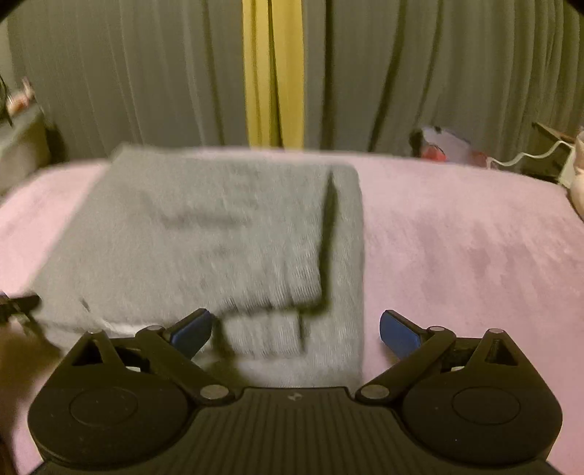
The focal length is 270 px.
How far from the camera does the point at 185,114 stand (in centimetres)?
97.1

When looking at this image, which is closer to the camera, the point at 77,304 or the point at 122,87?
the point at 77,304

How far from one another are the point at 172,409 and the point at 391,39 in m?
1.090

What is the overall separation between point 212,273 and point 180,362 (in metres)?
0.100

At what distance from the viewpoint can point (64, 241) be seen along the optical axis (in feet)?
0.731

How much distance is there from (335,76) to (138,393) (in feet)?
3.453

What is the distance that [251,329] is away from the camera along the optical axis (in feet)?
0.505

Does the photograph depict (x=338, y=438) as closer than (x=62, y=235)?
Yes

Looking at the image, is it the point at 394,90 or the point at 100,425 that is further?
the point at 394,90

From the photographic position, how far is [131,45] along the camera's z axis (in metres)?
0.728

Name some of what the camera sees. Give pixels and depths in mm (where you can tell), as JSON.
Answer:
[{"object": "yellow strip", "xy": [274, 73], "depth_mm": 872}, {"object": "pants", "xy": [219, 234], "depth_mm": 195}, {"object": "white cable", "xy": [523, 154]}, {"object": "ribbed cuff", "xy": [266, 334], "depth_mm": 152}]

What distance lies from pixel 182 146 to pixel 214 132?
6.81 inches

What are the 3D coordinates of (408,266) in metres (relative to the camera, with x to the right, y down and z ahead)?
(0.103, 0.015, 0.237)

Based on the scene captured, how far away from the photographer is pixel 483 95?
2.642ft

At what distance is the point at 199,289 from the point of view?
0.515 ft

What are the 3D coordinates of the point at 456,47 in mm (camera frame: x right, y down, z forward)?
(608, -777, 689)

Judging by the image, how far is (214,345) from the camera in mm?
156

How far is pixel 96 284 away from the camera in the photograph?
18.3cm
